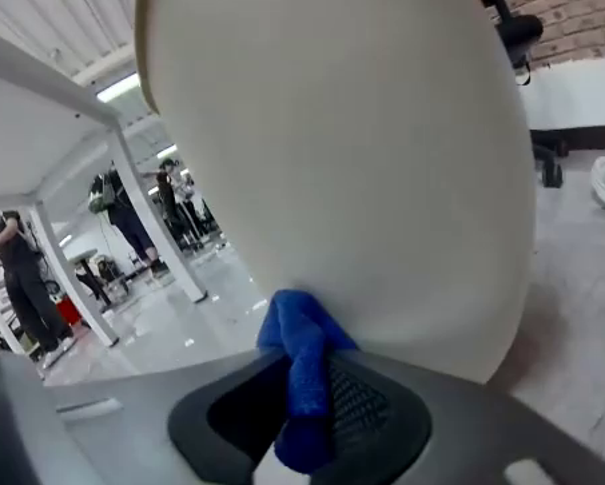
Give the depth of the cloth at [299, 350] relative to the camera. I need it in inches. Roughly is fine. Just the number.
4
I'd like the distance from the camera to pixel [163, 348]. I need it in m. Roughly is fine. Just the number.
0.43
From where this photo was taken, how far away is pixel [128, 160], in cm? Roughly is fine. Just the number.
51
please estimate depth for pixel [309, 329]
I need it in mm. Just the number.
98
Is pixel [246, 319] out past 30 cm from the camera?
yes
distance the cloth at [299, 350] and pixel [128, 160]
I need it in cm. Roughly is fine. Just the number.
76
